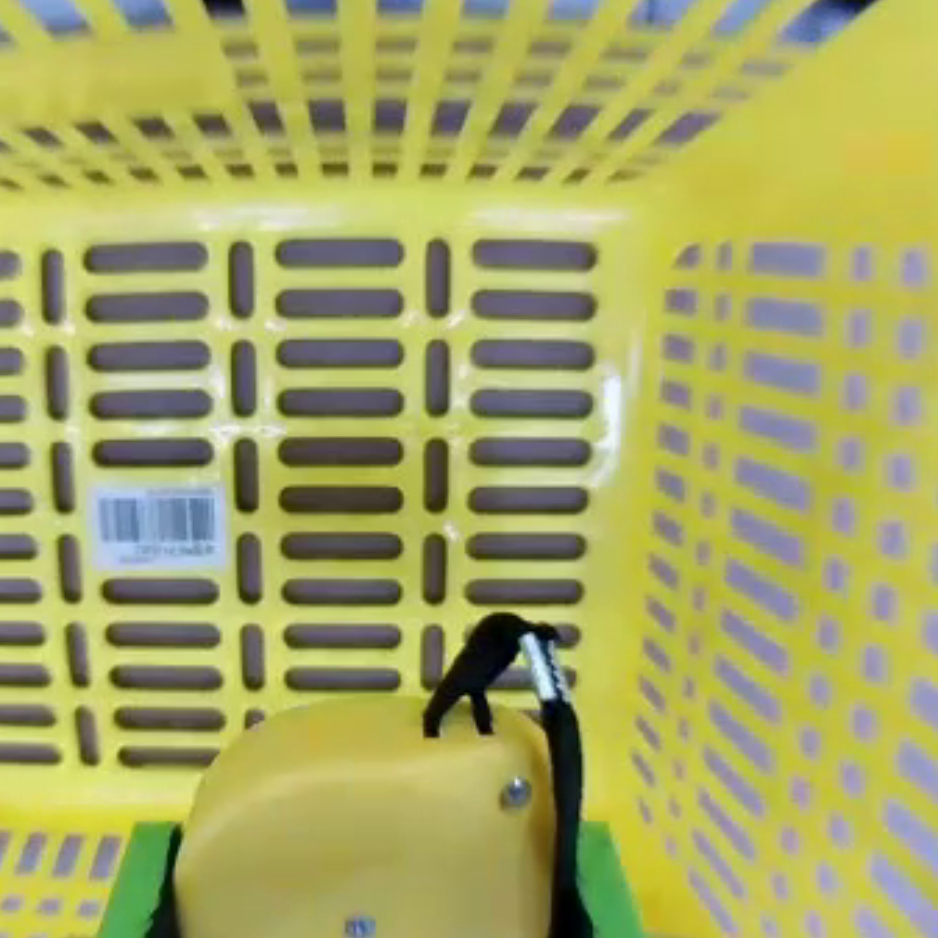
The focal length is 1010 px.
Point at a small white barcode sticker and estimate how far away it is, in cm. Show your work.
Position in the image: (146, 530)
Opposite edges: (93, 528), (224, 528)
Apparent span = 224 − 93 = 131 px
True span ≈ 3.8 cm
Distance from the camera = focal length × true span ÷ apparent span = 1010 × 3.8 ÷ 131 = 29.3 cm
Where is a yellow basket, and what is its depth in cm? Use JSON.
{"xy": [702, 265], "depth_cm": 22.8}
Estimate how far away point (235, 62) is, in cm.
14.8
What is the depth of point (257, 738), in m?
0.132
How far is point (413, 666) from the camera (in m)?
0.299
